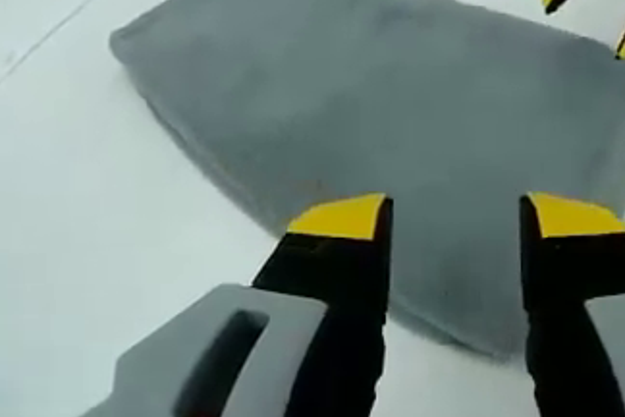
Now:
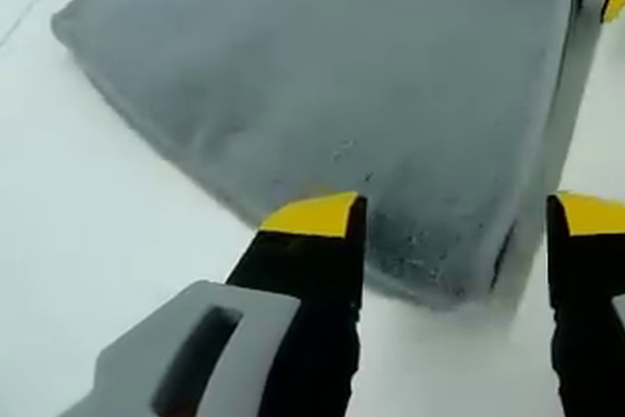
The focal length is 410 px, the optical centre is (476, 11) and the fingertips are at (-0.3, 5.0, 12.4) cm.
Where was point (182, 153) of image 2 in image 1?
[234, 184]
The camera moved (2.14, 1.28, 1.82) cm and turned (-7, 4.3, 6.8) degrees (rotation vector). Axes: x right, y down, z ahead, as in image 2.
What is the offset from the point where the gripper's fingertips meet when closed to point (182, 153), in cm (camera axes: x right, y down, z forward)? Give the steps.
Match in image 1: (234, 184)
Lens distortion: too large to triangulate
Depth ≈ 14.9 cm
Right of the camera ≈ -14.0 cm
Down from the camera ≈ 6.8 cm
From the fingertips = (right, down, depth) - fingertips = (-14.0, 6.8, 14.9) - (-0.3, 5.0, 12.4) = (-13.7, 1.8, 2.5) cm
Between the fingers? no
